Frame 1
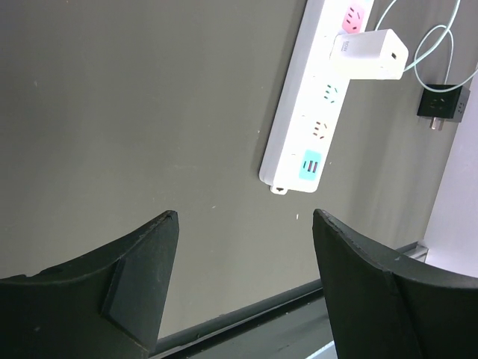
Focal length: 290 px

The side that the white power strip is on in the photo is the right.
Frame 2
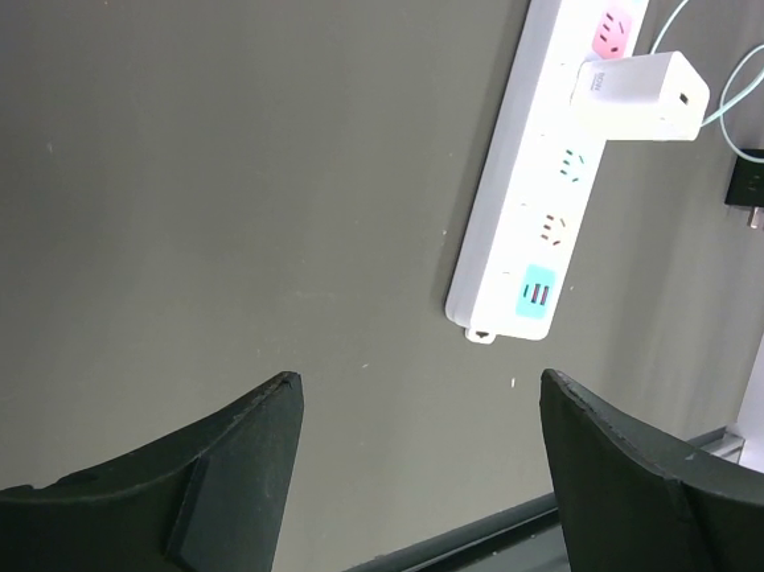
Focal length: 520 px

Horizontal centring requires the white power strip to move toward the left.
